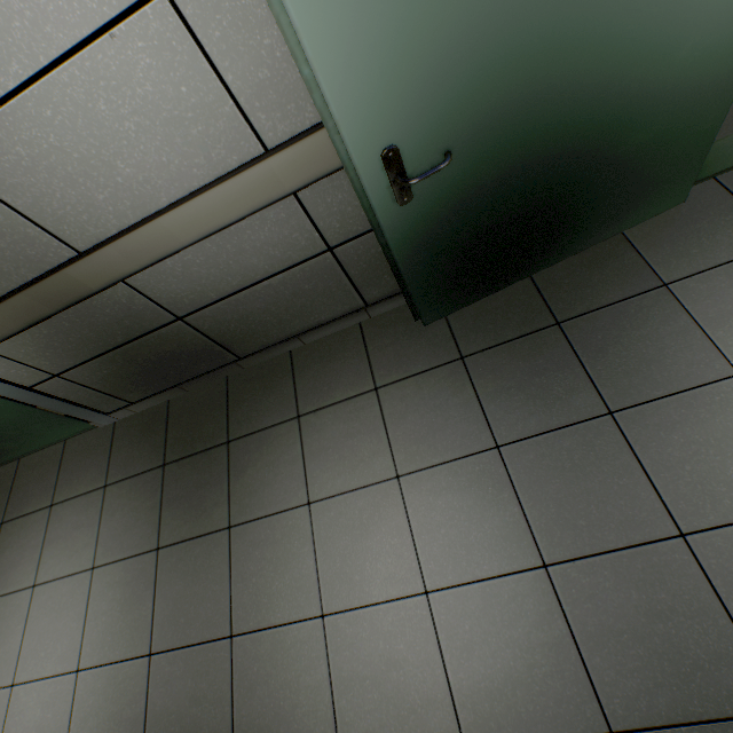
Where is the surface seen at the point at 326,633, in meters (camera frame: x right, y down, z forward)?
(-0.18, 1.20, 1.64)

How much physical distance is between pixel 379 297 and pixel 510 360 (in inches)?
32.1

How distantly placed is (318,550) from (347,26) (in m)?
1.98

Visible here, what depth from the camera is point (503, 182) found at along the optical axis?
144 cm

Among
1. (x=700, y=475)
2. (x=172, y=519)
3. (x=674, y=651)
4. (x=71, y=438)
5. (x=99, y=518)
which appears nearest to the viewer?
(x=674, y=651)

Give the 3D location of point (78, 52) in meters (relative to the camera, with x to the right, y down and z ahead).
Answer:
(-0.81, -0.88, 1.02)

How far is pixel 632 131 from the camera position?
1413mm

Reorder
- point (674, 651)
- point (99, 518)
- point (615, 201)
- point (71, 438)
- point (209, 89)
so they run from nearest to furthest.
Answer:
point (209, 89) < point (674, 651) < point (615, 201) < point (99, 518) < point (71, 438)

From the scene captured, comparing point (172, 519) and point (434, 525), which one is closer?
point (434, 525)

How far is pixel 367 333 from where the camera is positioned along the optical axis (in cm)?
225

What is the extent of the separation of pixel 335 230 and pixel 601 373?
1400 millimetres

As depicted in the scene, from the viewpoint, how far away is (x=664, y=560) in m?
1.35

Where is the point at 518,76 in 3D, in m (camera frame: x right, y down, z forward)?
(0.47, -0.89, 1.13)

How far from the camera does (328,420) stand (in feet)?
6.88

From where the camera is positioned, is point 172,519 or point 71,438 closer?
point 172,519

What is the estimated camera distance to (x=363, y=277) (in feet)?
6.59

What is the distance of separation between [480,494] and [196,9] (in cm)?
195

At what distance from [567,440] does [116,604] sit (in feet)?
8.45

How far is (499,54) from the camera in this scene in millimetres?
1062

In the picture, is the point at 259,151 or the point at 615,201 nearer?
the point at 259,151

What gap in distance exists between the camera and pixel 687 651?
1236 mm

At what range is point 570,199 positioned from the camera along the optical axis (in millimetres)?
1615

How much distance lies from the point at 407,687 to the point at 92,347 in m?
2.26
